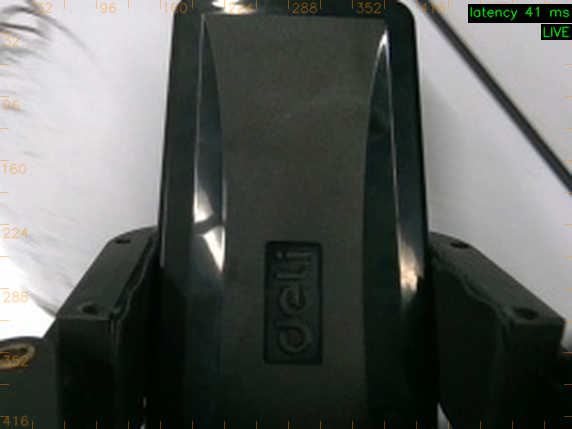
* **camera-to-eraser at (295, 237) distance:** 81 mm.
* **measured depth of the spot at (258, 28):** 89 mm.
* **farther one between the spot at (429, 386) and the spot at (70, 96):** The spot at (70, 96).
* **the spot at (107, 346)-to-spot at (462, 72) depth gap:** 72 mm.
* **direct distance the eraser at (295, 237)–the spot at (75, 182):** 65 mm.
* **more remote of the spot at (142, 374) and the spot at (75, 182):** The spot at (75, 182).
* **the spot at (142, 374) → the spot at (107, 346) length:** 14 mm.
